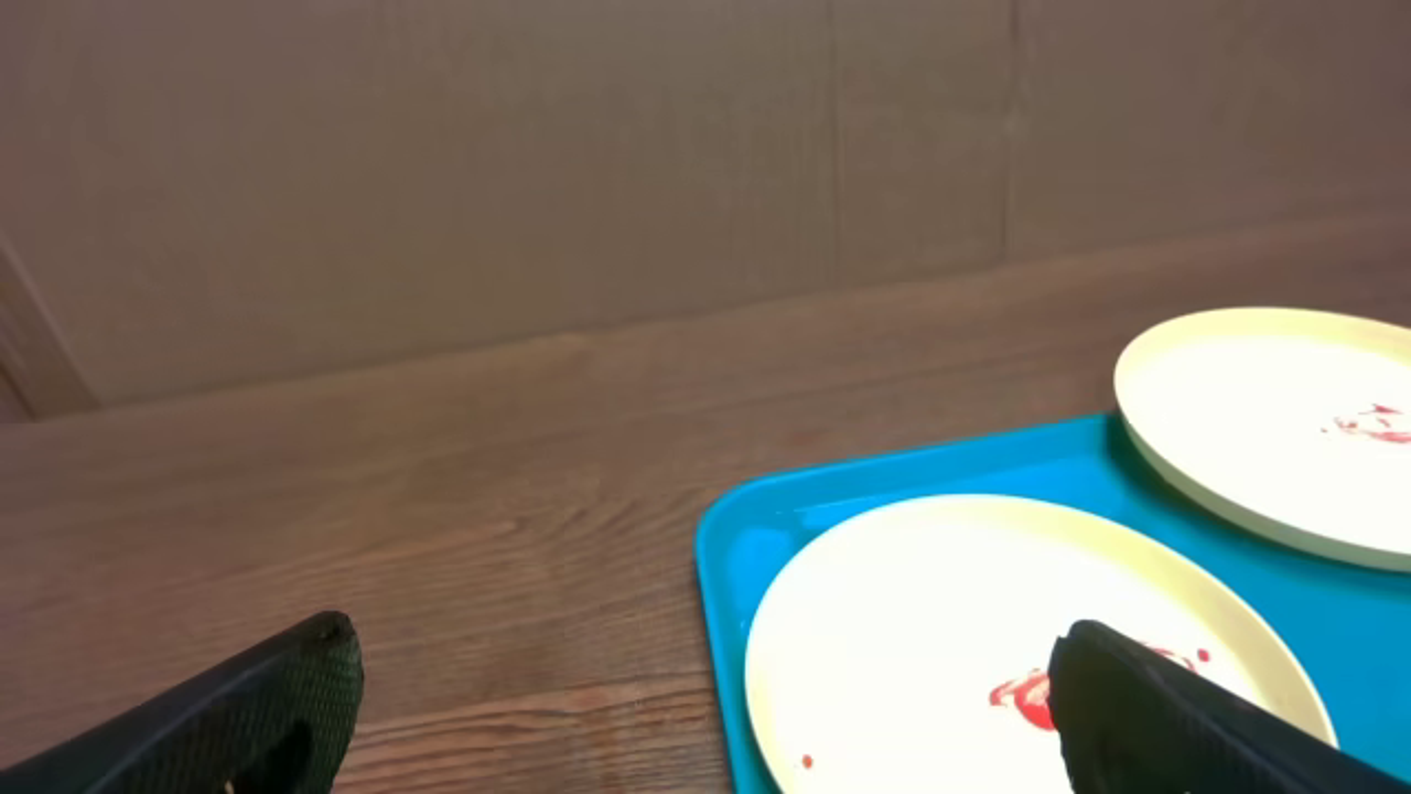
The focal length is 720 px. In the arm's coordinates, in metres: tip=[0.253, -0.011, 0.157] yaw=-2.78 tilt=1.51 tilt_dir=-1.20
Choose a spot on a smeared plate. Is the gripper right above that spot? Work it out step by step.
Smeared plate: at (918, 607)
Where the gripper would land: below the image
Gap right in the image: about 0.069 m
Gap up in the image: about 0.151 m
Image right, in the arm's axes = (cos(yaw), sin(yaw)) = (cos(-2.78), sin(-2.78)) = (-0.935, -0.354)
Image up, in the arm's axes = (-sin(yaw), cos(yaw)) = (0.354, -0.935)
Move = gap right * image right + gap up * image up = 0.069 * (-0.935, -0.354) + 0.151 * (0.354, -0.935) = (-0.011, -0.166) m
New position = tip + move = (0.253, -0.011) + (-0.011, -0.166) = (0.242, -0.177) m
Length of the move = sqrt((-0.011)^2 + (-0.166)^2) = 0.166 m
Lined up (within 0.02 m)? 0.166 >= 0.02, so no
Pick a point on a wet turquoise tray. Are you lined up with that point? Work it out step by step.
Wet turquoise tray: at (1334, 607)
Where the gripper would land: below the image
Gap right in the image: about 0.227 m
Gap up in the image: about 0.137 m
Image right, in the arm's axes = (cos(yaw), sin(yaw)) = (cos(-2.78), sin(-2.78)) = (-0.935, -0.354)
Image up, in the arm's axes = (-sin(yaw), cos(yaw)) = (0.354, -0.935)
Move = gap right * image right + gap up * image up = 0.227 * (-0.935, -0.354) + 0.137 * (0.354, -0.935) = (-0.164, -0.208) m
New position = tip + move = (0.253, -0.011) + (-0.164, -0.208) = (0.089, -0.219) m
Length of the move = sqrt((-0.164)^2 + (-0.208)^2) = 0.265 m
Lined up (within 0.02 m)? 0.265 >= 0.02, so no
